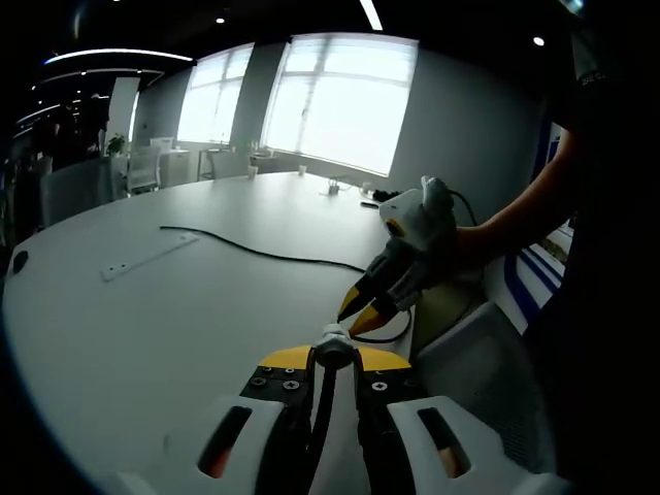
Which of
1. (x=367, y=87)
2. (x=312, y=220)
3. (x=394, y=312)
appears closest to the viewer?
(x=394, y=312)

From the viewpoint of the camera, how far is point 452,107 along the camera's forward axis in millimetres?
1601

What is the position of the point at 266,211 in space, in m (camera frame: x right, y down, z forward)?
(-0.261, -0.149, 0.818)

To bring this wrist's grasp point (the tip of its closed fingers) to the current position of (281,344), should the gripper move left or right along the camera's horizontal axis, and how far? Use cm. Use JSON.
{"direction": "left", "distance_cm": 8.3}

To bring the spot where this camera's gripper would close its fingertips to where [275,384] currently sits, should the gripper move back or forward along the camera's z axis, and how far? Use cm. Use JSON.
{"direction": "back", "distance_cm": 4.2}

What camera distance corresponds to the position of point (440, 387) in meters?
0.25

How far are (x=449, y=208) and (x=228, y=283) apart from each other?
1.318 ft

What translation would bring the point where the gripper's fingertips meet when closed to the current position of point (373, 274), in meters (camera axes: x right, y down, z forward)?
(0.048, -0.027, 0.159)

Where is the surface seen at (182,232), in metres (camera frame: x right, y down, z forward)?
(-0.437, -0.051, 0.521)

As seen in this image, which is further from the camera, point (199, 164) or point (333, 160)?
point (199, 164)

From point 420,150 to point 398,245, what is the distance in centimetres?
206.9

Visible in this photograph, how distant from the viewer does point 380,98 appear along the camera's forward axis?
1929 millimetres

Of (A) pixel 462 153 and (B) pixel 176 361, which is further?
(A) pixel 462 153

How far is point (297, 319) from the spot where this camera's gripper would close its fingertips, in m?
0.27

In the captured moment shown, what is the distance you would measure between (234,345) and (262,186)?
43.76 inches

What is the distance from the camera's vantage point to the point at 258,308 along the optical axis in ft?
1.19

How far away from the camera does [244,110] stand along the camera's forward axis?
256.3cm

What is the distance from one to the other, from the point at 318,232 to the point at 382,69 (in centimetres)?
229.6

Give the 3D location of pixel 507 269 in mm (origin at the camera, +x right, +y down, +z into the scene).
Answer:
(1698, 191, 1616)

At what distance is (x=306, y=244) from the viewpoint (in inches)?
25.09

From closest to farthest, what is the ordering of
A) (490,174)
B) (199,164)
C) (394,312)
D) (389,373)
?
(389,373), (394,312), (490,174), (199,164)

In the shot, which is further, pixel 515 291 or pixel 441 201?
pixel 515 291

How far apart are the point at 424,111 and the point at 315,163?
1374mm

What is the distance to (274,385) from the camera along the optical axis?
7.3 cm

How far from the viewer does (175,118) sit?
122.92 inches

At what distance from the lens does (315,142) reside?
2409 millimetres

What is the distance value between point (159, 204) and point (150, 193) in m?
0.22
